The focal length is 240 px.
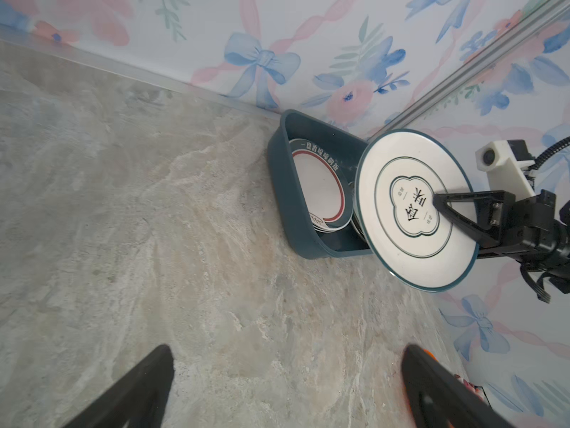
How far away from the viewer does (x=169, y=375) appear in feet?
0.301

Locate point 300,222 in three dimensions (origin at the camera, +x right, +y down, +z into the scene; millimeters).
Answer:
(23, 11, 342)

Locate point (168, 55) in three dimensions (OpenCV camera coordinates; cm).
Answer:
(-17.0, -21.7, 35.7)

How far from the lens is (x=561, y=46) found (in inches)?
19.98

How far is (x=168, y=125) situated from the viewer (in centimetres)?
33.3

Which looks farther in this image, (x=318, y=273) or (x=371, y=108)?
(x=371, y=108)

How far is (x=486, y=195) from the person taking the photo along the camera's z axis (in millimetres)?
285

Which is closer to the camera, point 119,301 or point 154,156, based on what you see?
point 119,301

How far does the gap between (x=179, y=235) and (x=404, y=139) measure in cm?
29.0

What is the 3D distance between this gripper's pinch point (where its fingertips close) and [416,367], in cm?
4.5

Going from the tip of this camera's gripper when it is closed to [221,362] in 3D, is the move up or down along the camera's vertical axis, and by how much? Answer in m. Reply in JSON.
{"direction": "down", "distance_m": 0.099}

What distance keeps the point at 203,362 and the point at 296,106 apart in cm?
48.8

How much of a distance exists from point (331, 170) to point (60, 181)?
1.343 ft

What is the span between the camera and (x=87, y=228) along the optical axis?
0.234 metres

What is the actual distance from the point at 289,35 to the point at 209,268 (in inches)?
14.31

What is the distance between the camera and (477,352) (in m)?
0.625

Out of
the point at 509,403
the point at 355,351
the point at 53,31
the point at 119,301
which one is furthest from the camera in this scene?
the point at 509,403

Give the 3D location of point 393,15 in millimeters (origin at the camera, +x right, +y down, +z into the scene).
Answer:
(194, -329, 425)

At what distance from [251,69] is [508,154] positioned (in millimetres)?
402

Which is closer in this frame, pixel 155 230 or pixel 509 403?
pixel 155 230

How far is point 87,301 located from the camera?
21.3cm

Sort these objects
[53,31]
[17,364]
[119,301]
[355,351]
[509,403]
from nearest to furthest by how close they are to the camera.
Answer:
[17,364] < [119,301] < [53,31] < [355,351] < [509,403]

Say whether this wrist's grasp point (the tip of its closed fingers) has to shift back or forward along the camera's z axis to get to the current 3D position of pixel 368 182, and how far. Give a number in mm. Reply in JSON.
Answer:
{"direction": "forward", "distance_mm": 164}

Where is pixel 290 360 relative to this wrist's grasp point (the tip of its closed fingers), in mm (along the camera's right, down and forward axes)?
(5, 128, 217)

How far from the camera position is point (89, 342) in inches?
8.03

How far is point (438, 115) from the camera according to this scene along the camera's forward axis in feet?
2.227

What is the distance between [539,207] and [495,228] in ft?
0.142
